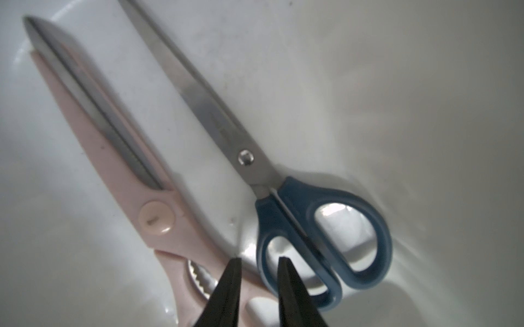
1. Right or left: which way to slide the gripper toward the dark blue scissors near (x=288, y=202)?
right
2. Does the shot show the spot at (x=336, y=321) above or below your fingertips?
below
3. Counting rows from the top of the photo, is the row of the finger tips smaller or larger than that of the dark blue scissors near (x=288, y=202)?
larger
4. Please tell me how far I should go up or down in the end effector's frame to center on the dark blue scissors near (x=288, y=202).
up: 3.0 cm
